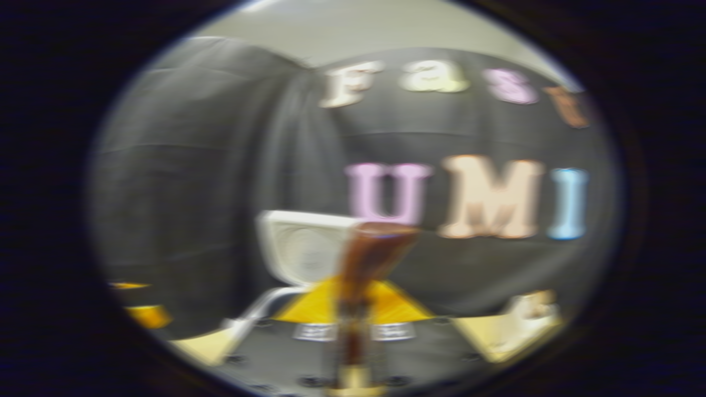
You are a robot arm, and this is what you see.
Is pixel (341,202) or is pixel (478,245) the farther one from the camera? pixel (341,202)
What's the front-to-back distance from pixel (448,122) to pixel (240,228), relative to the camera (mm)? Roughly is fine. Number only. 237
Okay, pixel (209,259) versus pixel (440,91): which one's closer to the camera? pixel (440,91)
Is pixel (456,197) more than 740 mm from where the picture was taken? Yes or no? No.
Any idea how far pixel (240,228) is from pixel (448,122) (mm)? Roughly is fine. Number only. 1043
